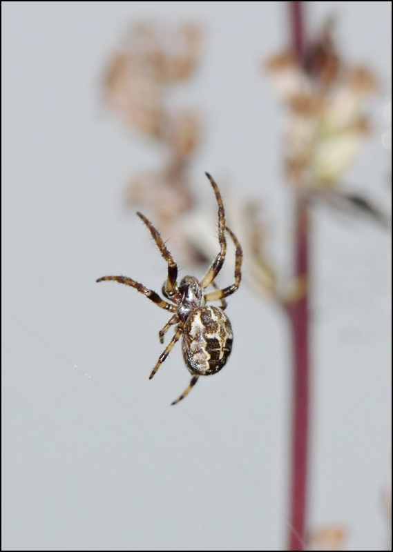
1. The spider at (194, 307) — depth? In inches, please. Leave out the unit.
4.2
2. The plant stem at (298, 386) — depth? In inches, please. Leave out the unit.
3.9
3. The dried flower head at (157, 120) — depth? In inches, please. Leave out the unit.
4.0
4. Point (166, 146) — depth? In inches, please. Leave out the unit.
4.1
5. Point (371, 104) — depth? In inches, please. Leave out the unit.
4.0
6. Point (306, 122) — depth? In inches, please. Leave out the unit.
3.9
